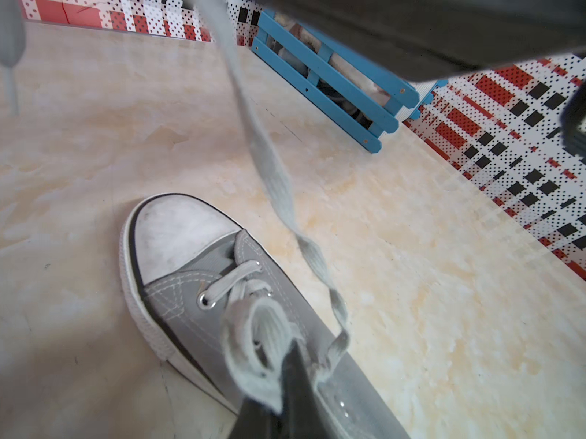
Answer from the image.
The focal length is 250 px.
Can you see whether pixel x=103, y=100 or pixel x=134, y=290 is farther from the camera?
pixel x=103, y=100
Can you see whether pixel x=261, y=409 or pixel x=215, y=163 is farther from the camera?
pixel x=215, y=163
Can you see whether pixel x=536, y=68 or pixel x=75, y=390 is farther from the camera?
pixel x=536, y=68
